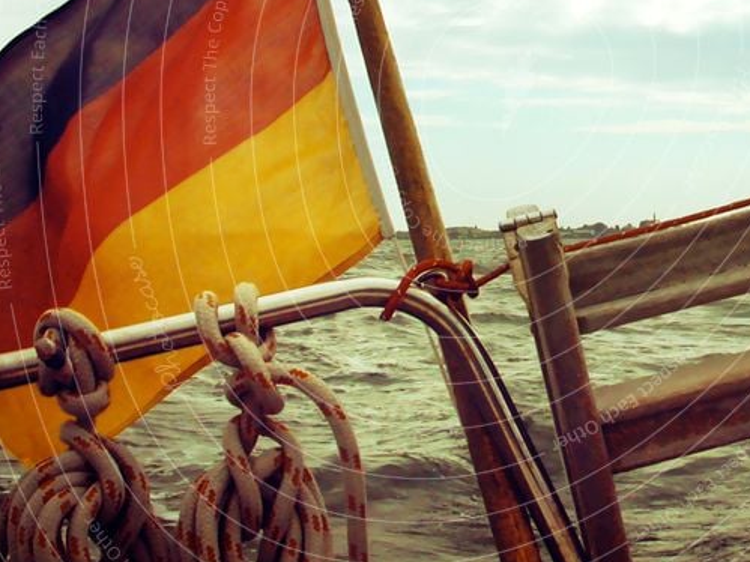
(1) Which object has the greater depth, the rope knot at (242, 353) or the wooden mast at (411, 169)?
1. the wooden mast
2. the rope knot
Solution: 1
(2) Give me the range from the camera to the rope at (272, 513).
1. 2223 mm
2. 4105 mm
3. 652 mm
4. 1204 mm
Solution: 4
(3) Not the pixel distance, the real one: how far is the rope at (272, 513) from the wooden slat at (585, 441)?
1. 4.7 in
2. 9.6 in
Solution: 2
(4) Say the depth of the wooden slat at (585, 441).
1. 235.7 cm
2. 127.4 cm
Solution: 2
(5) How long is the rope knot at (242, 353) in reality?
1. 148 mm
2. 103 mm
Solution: 2
